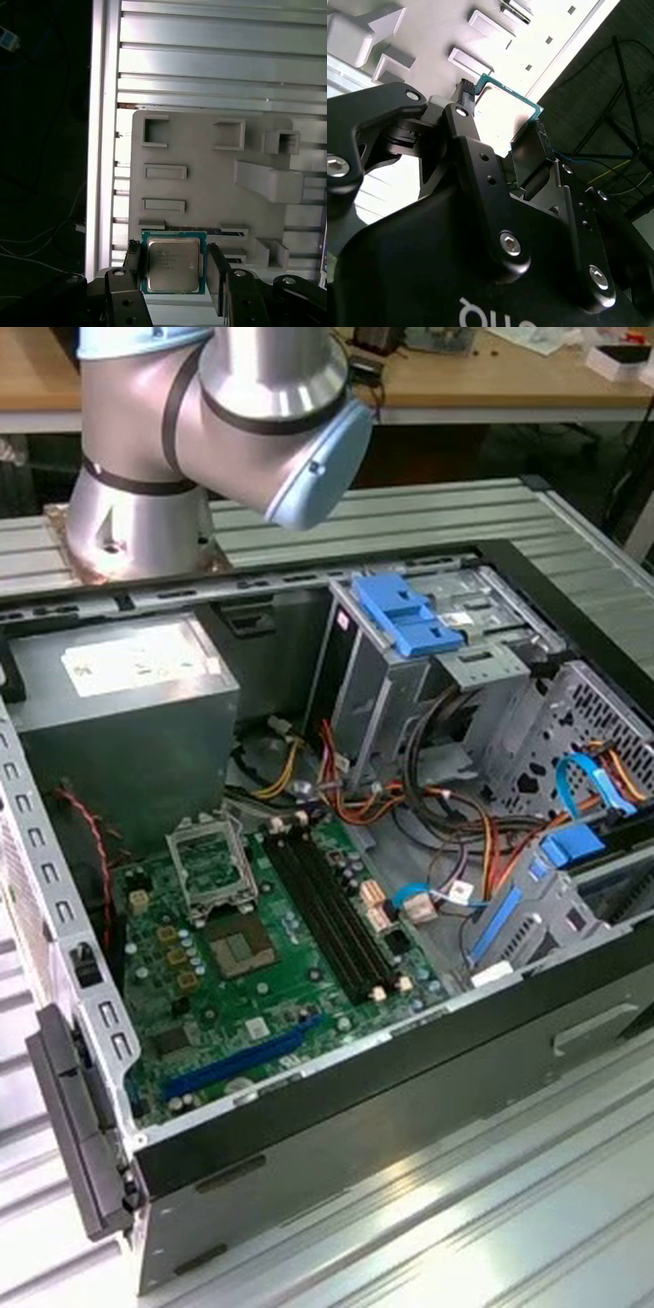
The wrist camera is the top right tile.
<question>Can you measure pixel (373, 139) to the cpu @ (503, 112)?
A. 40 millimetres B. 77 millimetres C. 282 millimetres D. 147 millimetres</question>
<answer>B</answer>
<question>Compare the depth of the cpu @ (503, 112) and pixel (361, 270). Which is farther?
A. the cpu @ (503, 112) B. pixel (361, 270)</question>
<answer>A</answer>
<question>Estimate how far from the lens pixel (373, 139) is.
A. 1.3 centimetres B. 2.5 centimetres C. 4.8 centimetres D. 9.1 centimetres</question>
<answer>D</answer>
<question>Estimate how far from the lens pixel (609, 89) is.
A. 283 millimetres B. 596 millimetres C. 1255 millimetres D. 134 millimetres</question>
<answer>C</answer>
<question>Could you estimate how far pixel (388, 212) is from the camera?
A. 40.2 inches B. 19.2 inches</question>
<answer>B</answer>
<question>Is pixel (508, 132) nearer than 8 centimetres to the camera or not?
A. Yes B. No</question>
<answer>B</answer>
